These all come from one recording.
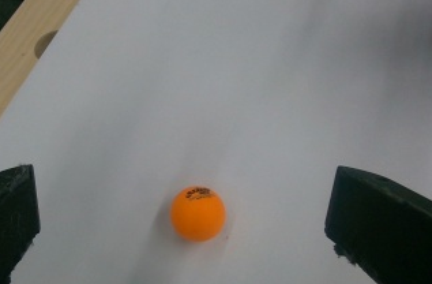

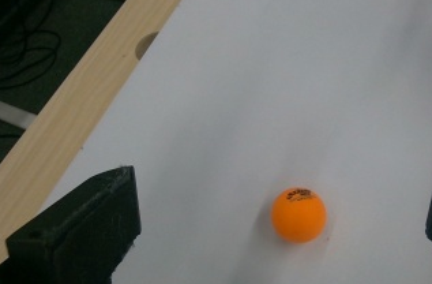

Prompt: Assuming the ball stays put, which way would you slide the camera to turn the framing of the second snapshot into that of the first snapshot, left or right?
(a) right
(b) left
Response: (a)

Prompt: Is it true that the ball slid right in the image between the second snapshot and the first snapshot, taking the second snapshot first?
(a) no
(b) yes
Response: (a)

